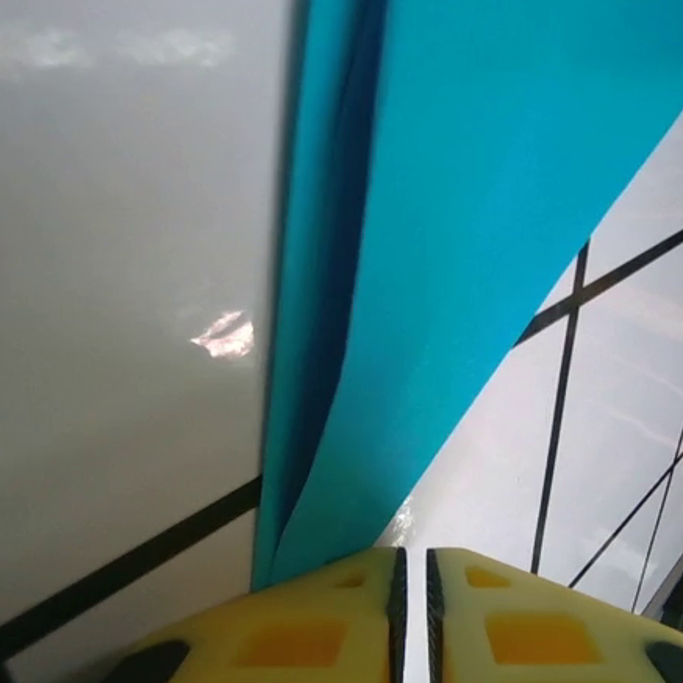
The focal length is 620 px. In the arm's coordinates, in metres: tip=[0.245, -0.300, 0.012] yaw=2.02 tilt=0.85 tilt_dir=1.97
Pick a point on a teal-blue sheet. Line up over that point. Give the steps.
Teal-blue sheet: at (480, 110)
Going straight down, the gripper lands at: (389, 555)
Error right in the image ≈ 0.016 m
Error up in the image ≈ 0.065 m
Image right, in the arm's axes = (cos(yaw), sin(yaw)) = (cos(2.02), sin(2.02)) = (-0.434, 0.901)
Image up, in the arm's axes = (-sin(yaw), cos(yaw)) = (-0.901, -0.434)
Move = error right × image right + error up × image up = 0.016 × (-0.434, 0.901) + 0.065 × (-0.901, -0.434) = (-0.066, -0.014) m
New position = tip + move = (0.245, -0.300) + (-0.066, -0.014) = (0.179, -0.314) m
Length of the move = √((-0.066)² + (-0.014)²) = 0.067 m
Lined up already (within 0.02 m)? 0.067 ≥ 0.02, so no
